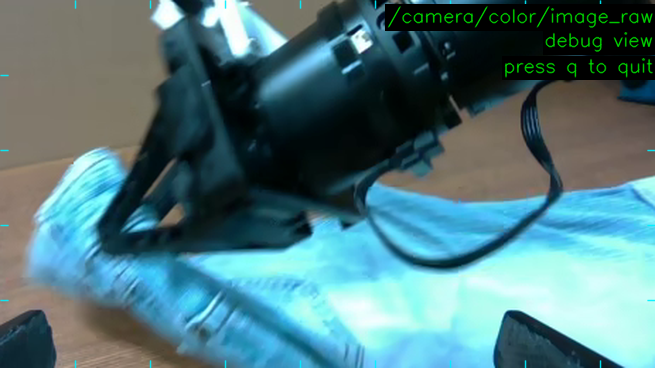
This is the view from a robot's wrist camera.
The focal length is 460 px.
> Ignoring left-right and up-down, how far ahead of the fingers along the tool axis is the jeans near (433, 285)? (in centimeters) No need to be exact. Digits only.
20
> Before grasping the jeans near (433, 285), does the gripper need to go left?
no
